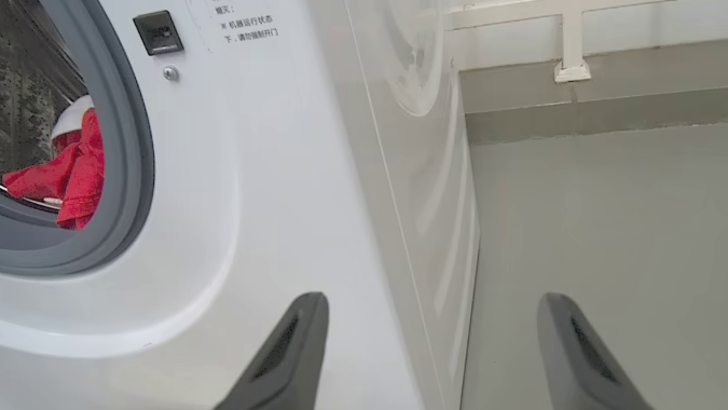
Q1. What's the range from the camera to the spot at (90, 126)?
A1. approximately 0.470 m

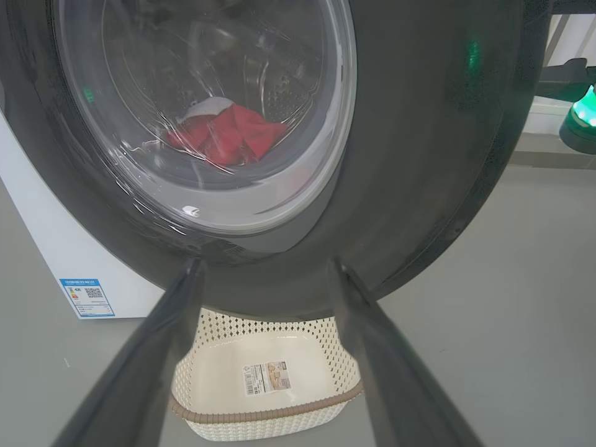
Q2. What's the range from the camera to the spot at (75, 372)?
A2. approximately 0.492 m

